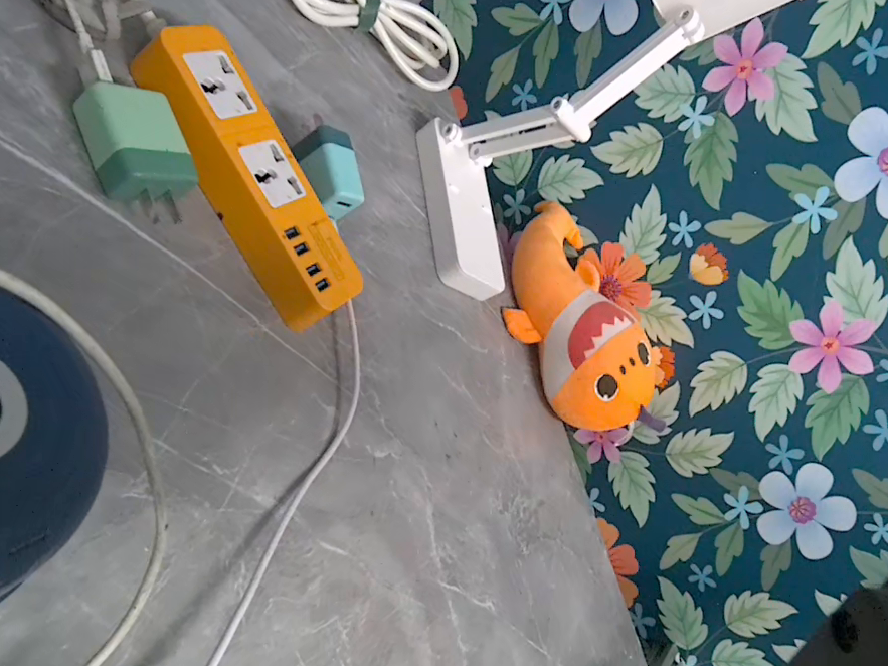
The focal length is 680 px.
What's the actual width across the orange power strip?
5.4 cm.
